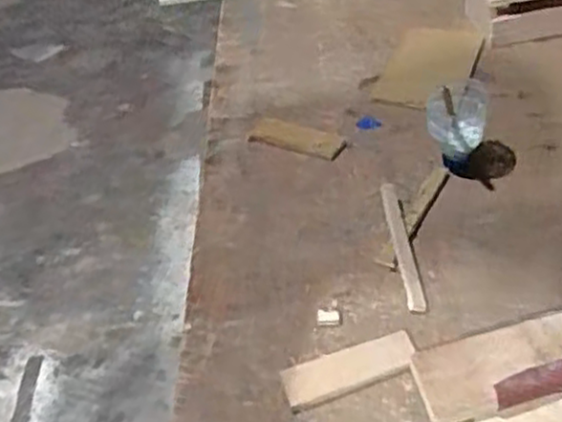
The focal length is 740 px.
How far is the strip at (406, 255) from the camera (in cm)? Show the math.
Opposite edges: (384, 183), (419, 313)
Actual size ≈ 13.5 cm
Apparent size = √((419 − 384)² + (313 − 183)²) = 135 px
Distance = focal length × actual size ÷ apparent size = 740 × 13.5 ÷ 135 = 74.0 cm
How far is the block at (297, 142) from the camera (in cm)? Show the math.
Opposite edges: (253, 126), (343, 150)
Actual size ≈ 11.1 cm
Apparent size = √((343 − 253)² + (150 − 126)²) = 93 px
Distance = focal length × actual size ÷ apparent size = 740 × 11.1 ÷ 93 = 88.3 cm
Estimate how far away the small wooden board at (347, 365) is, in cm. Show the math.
Opposite edges: (284, 393), (414, 346)
Actual size ≈ 11.7 cm
Apparent size = √((414 − 284)² + (393 − 346)²) = 138 px
Distance = focal length × actual size ÷ apparent size = 740 × 11.7 ÷ 138 = 62.7 cm
